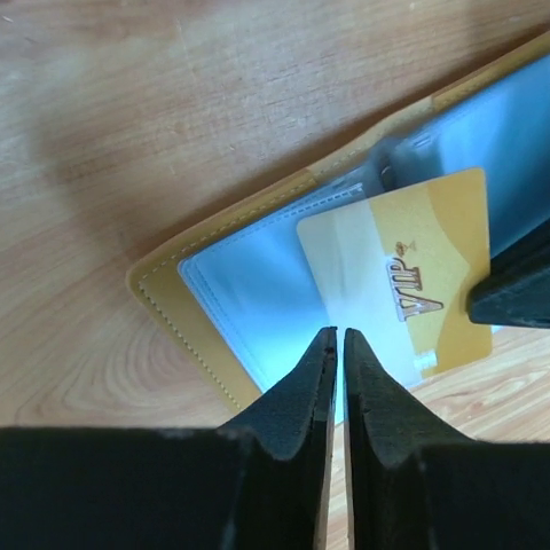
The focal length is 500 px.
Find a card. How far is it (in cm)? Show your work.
Location: (397, 246)
Edge pixels: (327, 311), (488, 261)
Size in pixels = √((488 − 327)² + (311 − 261)²) = 169 px
True size ≈ 5.4 cm
Depth = focal length × true size ÷ size in pixels = 500 × 5.4 ÷ 169 = 16.0 cm
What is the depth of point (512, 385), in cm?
24.1
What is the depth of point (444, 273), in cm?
15.8
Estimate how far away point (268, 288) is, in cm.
15.2
